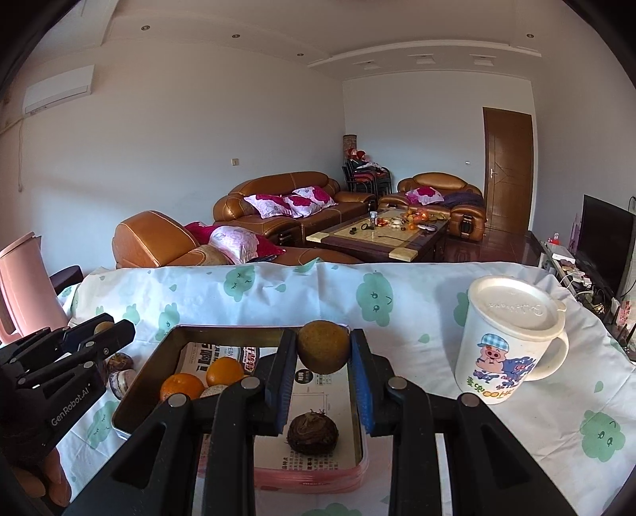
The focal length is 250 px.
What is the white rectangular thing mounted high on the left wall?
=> It is an air conditioner.
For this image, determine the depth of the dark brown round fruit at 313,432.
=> about 15.1 centimetres
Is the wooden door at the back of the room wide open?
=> No, it's closed.
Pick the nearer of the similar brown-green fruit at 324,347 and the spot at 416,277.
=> the similar brown-green fruit at 324,347
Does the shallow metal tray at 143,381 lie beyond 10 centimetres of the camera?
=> yep
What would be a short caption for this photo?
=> Robot gripper holding a round fruit in a living room
